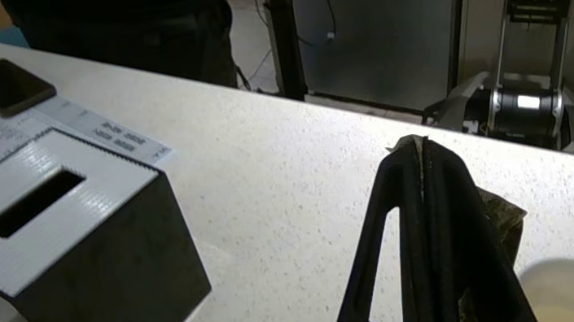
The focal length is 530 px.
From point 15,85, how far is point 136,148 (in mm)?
296

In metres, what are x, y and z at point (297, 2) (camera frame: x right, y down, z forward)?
(0.037, -0.548, 1.849)

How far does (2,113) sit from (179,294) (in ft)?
1.675

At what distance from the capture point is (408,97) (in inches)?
75.60

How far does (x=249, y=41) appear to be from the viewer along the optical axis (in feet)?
7.850

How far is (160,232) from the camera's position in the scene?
43.6cm

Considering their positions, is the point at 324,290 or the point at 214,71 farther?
the point at 214,71

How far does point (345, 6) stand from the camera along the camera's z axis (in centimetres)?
178.0

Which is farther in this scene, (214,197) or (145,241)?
(214,197)

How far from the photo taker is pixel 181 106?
2.539 ft

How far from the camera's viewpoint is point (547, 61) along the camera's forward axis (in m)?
1.508

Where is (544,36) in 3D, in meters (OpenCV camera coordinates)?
(0.757, -0.373, 1.458)

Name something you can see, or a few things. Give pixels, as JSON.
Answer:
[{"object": "grey-brown tea bag", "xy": [510, 225]}]

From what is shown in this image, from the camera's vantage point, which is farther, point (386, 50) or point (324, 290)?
point (386, 50)

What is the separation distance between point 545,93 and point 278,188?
0.906 metres

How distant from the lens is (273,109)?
72.7 centimetres

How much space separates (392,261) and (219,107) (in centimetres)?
36.6

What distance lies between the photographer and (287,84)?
1752 millimetres
